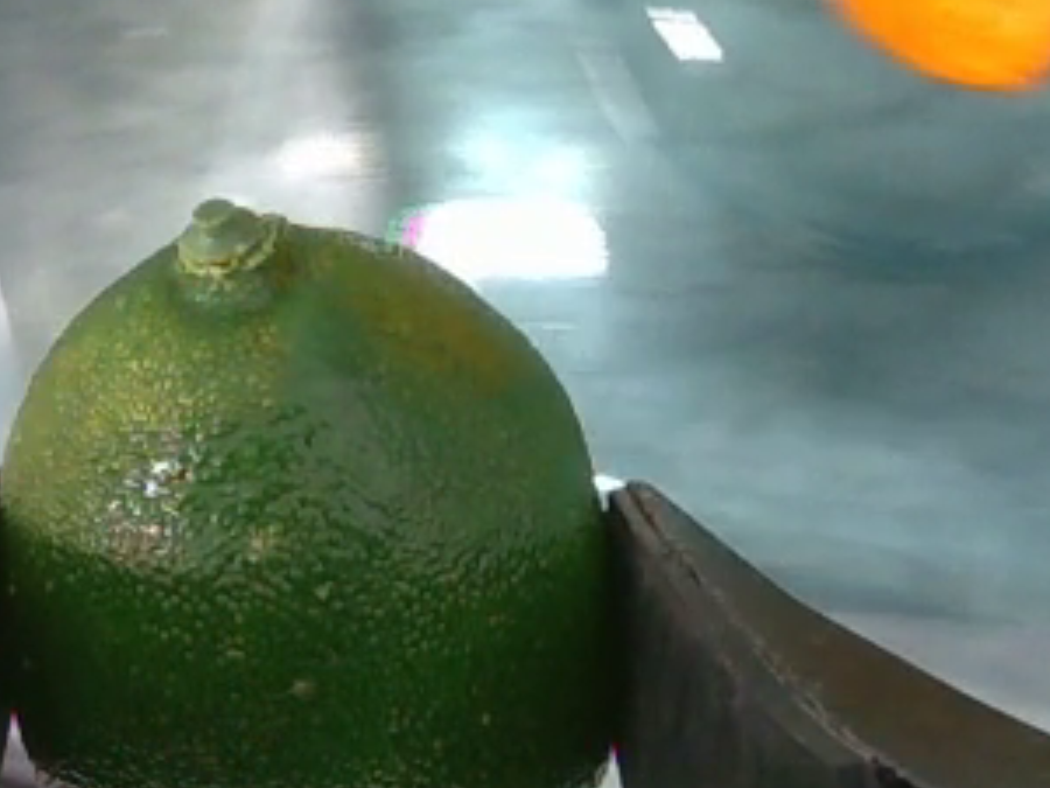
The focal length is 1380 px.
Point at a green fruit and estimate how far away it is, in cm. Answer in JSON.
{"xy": [313, 660], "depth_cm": 11.3}
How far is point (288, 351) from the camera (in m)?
0.117
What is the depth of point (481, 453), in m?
0.118
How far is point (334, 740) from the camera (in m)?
0.113
